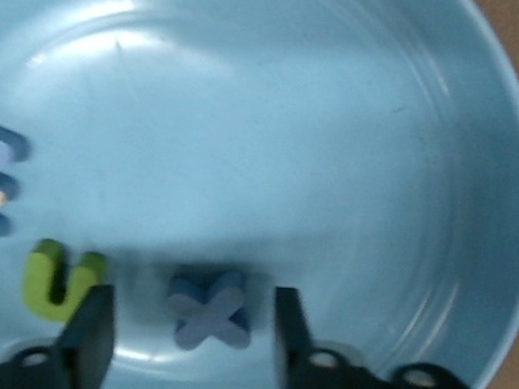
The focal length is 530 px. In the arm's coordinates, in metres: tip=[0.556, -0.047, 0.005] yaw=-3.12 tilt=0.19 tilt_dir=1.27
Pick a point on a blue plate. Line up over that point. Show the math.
Blue plate: at (437, 49)
Spot straight below the gripper: (191, 333)
Offset right in the image ≈ 0.065 m
Offset up in the image ≈ 0.089 m
Image right, in the arm's axes = (cos(yaw), sin(yaw)) = (cos(-3.12), sin(-3.12)) = (-1.000, -0.022)
Image up, in the arm's axes = (-sin(yaw), cos(yaw)) = (0.022, -1.000)
Move = offset right * image right + offset up * image up = 0.065 * (-1.000, -0.022) + 0.089 * (0.022, -1.000) = (-0.063, -0.090) m
Goal = tip + move = (0.556, -0.047) + (-0.063, -0.090) = (0.493, -0.137) m
Distance to move = sqrt((-0.063)^2 + (-0.090)^2) = 0.110 m
Already lined up (within 0.02 m)? 0.110 >= 0.02, so no
